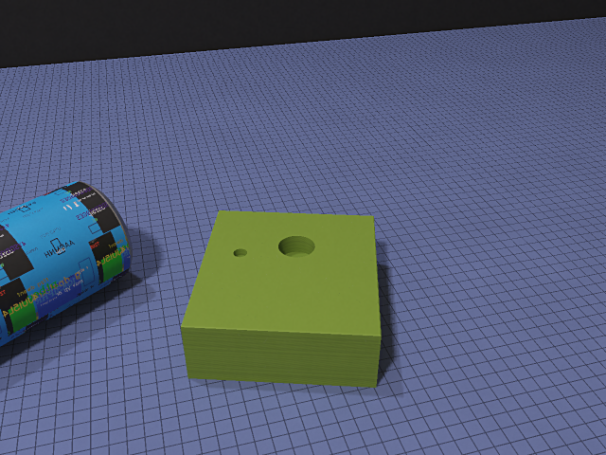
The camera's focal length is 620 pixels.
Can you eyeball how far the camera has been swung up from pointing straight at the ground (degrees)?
56

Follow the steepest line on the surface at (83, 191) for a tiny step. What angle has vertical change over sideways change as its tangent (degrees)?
8

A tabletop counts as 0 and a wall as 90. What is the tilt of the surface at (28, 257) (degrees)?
49

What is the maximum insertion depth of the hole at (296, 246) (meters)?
0.012

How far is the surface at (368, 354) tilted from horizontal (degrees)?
90

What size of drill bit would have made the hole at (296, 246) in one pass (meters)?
0.022

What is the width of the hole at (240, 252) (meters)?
0.008

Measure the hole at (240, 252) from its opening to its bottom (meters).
0.005

